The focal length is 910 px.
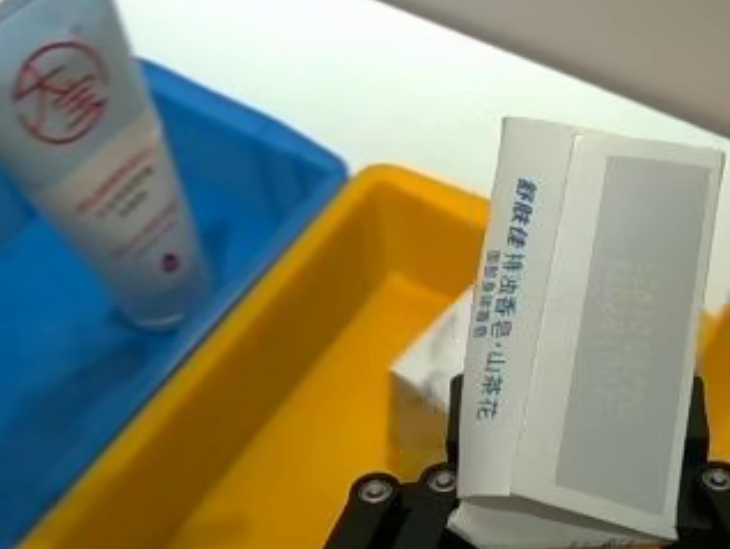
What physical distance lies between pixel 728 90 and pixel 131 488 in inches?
13.37

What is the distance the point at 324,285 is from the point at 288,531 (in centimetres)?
10.8

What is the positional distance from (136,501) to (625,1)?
1.085 feet

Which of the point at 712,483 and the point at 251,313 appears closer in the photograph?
the point at 712,483

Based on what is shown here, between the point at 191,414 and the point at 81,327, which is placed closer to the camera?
the point at 191,414

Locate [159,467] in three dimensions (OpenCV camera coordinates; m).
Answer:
(-0.078, 0.075, 0.359)

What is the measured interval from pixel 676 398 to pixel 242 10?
19.81 inches

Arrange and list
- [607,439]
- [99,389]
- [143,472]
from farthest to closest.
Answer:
[99,389]
[143,472]
[607,439]

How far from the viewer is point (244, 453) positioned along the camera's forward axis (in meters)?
0.406

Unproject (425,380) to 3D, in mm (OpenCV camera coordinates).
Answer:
(20, 35, 299)

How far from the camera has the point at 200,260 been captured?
1.451 feet

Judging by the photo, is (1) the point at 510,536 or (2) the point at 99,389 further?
(2) the point at 99,389

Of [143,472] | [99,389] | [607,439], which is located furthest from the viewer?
[99,389]

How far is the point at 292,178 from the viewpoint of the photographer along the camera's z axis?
435 mm

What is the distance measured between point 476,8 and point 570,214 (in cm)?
40.3

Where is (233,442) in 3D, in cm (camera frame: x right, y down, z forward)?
(-5.6, 7.3, 39.7)

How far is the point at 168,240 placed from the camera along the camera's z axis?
40.5 cm

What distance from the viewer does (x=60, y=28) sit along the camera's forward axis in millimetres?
310

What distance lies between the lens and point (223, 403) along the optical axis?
37.9cm

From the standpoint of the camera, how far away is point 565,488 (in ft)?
0.468

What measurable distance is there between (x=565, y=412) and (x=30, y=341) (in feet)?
1.239

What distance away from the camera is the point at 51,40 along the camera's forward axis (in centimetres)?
31.0

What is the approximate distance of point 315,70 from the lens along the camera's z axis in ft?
1.830
